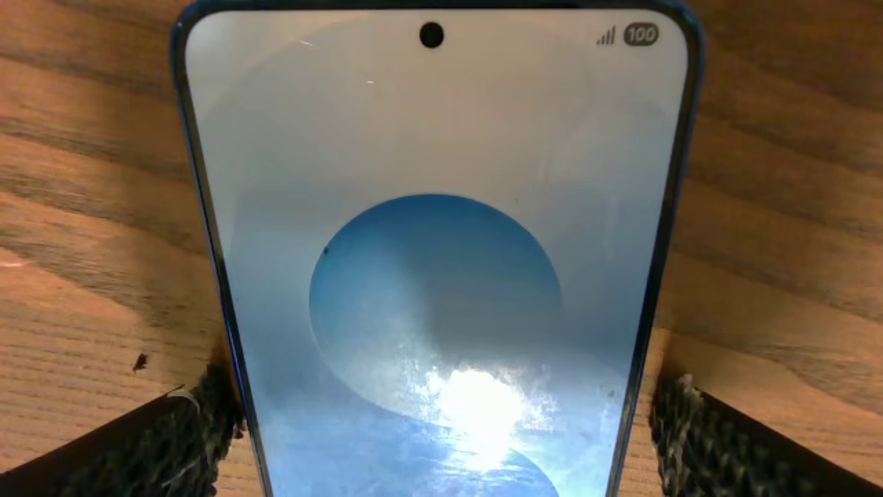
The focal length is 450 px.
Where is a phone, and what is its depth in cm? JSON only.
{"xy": [439, 144], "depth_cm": 6.8}
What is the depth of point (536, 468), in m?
0.092
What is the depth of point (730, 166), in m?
0.076
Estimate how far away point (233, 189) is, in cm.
7.1
